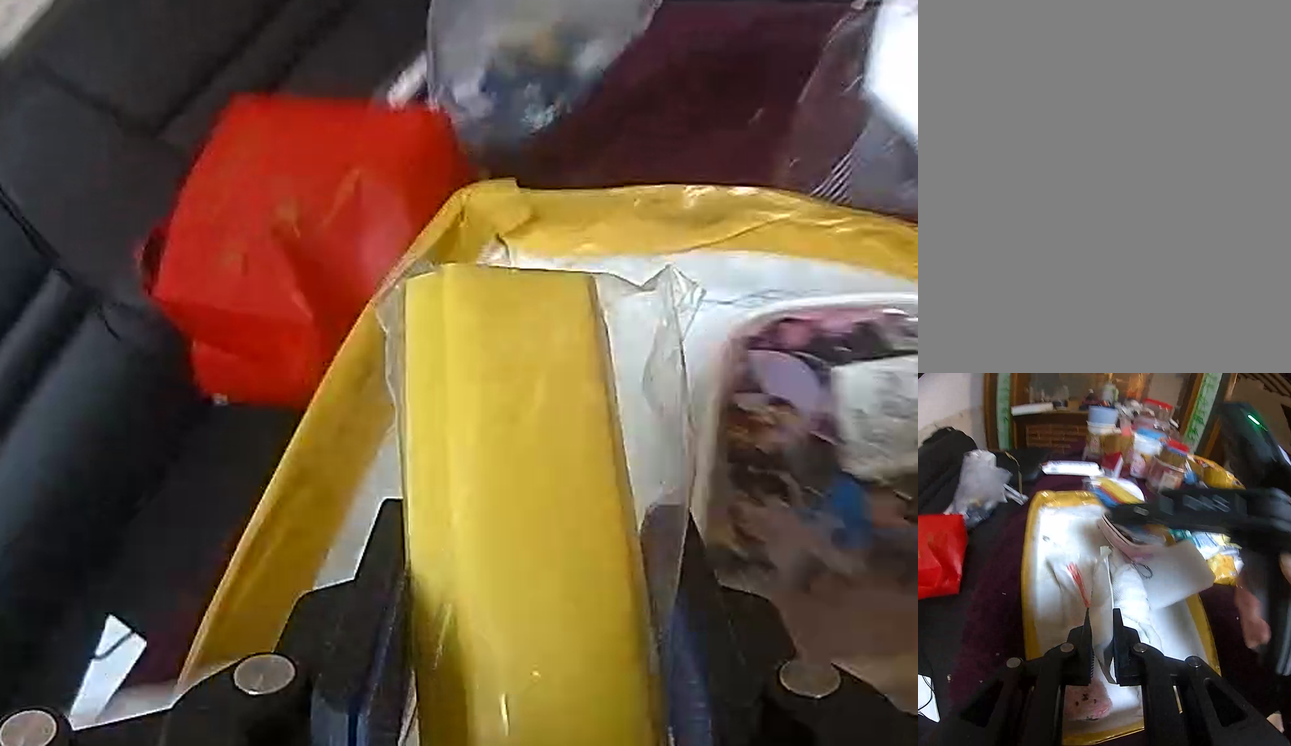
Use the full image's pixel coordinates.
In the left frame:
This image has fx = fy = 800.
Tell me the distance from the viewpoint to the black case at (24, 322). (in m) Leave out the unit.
0.877
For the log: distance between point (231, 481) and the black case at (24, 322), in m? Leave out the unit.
0.336
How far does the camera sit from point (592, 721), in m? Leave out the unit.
0.095
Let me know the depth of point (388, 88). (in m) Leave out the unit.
0.933
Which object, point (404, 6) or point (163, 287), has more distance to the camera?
point (404, 6)
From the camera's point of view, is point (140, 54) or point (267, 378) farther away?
point (140, 54)
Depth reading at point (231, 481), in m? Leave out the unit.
0.850
